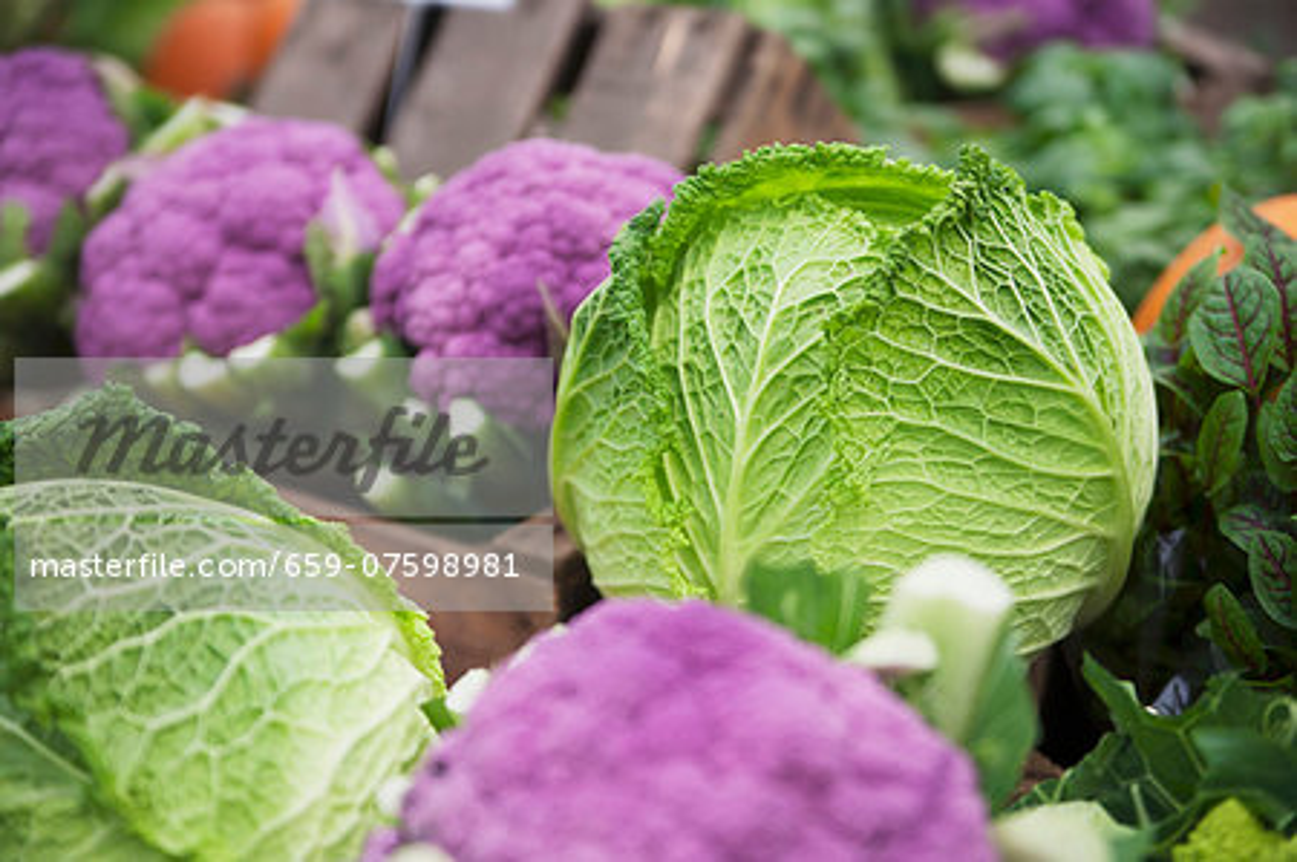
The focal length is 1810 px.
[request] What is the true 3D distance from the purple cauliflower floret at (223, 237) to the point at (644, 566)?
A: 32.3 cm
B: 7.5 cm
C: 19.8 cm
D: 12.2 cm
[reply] A
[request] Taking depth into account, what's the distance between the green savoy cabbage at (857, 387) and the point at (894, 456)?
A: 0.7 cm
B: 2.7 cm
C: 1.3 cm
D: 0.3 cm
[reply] B
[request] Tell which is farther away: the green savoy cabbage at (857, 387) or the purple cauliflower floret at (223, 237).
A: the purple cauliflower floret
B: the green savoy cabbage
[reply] A
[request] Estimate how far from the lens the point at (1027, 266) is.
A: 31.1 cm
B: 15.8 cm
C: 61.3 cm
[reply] C
